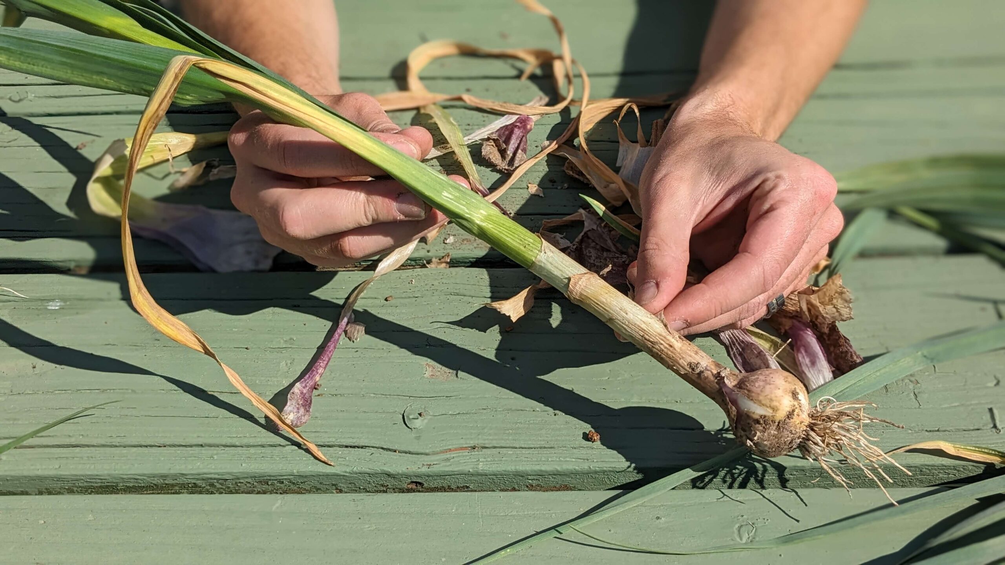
Prompt: What's the camera's distance to the curled dry leaf at [128, 254]? Round it. Reply in plain English.
Response: It's roughly 32 centimetres from the lens.

